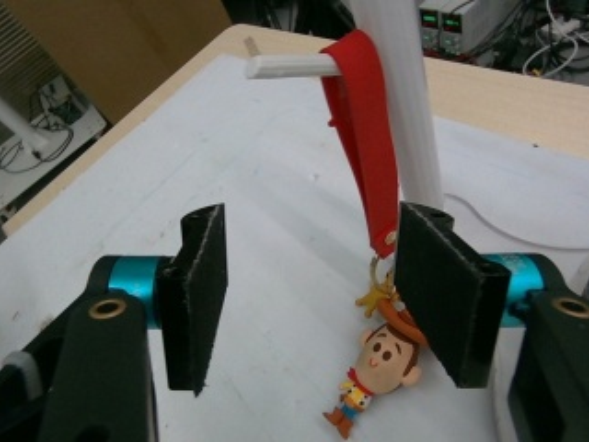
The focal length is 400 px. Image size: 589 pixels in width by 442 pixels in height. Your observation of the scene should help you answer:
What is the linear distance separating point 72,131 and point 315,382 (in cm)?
196.5

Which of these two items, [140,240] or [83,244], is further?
[83,244]

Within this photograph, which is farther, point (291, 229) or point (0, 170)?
point (0, 170)

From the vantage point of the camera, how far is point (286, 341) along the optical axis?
245 mm

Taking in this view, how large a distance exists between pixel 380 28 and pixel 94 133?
1859 millimetres

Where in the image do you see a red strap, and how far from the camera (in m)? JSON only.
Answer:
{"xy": [359, 118], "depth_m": 0.149}

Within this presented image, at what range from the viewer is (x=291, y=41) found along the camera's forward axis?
0.493m

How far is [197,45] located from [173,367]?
1884mm

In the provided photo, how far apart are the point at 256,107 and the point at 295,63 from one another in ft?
0.950

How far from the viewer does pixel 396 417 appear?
0.201m

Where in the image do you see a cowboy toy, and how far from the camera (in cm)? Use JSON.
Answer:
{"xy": [378, 367], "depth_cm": 19.7}

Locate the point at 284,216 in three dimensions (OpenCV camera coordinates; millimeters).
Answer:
(-8, -4, 306)

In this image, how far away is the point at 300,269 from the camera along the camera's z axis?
0.272 meters

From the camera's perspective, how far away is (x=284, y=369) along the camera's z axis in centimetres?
23.5

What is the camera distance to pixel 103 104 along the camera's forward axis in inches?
64.47

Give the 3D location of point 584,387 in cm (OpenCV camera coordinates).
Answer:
(3.8, 2.2, 5.4)

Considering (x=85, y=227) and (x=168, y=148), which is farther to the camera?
(x=168, y=148)

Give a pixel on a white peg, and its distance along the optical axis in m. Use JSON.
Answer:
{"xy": [286, 65], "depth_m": 0.126}

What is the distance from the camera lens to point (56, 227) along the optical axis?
0.421 meters

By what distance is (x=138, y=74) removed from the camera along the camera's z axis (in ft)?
5.429
